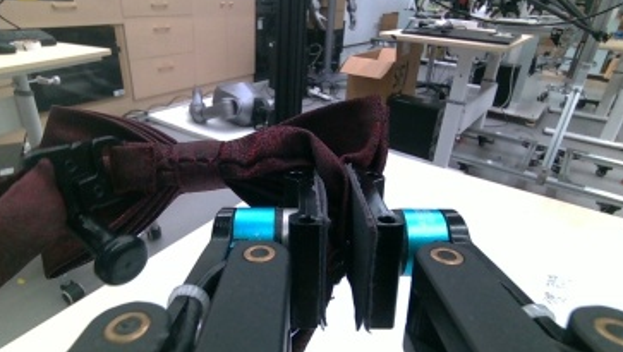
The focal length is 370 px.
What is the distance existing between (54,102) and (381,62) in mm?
2001

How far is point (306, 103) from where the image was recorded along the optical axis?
3.144 meters

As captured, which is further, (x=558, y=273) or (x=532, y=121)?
(x=532, y=121)

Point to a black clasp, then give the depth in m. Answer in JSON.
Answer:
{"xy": [84, 182], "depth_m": 0.104}

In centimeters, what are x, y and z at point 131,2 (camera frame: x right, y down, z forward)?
(-119.3, -114.7, 240.6)

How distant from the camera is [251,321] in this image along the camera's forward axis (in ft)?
0.176

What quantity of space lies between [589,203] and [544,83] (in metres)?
2.307

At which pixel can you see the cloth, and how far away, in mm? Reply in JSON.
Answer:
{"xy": [275, 157], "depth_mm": 105}

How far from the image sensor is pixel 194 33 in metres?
2.893

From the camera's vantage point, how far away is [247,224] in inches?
3.31

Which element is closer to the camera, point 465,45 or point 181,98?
point 465,45

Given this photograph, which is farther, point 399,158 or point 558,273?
point 399,158

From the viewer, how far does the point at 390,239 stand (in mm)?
71

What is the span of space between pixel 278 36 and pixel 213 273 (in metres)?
1.342

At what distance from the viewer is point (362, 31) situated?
4502mm

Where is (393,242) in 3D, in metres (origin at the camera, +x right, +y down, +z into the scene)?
(0.015, 0.013, 0.071)

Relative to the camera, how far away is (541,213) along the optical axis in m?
0.527

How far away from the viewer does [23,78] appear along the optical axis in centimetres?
145.7

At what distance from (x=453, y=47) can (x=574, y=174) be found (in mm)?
1066
